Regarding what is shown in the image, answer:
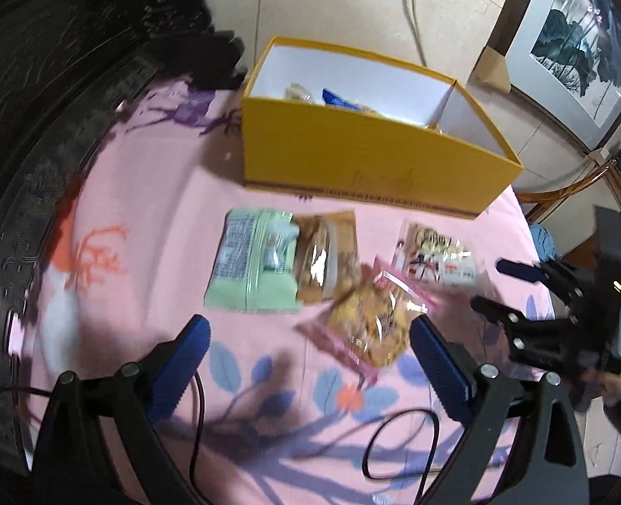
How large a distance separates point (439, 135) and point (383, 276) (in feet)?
0.473

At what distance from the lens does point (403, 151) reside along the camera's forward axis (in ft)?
0.744

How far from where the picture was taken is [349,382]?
8.07 inches

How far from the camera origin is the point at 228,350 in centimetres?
20.3

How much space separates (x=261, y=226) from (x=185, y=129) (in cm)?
22.8

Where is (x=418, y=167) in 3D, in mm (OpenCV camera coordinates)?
(113, -88, 243)

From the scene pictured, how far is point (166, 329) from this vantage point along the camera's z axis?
0.199 metres

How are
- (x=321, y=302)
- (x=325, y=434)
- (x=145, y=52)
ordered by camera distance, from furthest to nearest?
1. (x=145, y=52)
2. (x=321, y=302)
3. (x=325, y=434)

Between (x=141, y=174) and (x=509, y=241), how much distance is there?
21.45 inches

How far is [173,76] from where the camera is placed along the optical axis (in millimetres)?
374

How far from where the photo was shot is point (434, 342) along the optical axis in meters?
0.088

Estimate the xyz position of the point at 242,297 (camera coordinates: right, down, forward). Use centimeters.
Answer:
(-5.9, 4.0, 21.8)

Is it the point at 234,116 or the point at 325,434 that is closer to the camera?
the point at 325,434

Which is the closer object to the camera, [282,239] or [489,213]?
[282,239]

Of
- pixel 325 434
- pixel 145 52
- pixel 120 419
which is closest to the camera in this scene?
pixel 120 419

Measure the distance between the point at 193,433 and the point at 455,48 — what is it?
2.402ft

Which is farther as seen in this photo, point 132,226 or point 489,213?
point 489,213

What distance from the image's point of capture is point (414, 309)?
0.727 feet

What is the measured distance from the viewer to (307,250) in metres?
0.235

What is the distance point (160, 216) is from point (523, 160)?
975mm

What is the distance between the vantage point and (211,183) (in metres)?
0.280

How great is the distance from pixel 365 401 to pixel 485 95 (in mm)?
683

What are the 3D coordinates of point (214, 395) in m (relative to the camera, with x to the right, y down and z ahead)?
(-0.080, 0.120, 0.182)
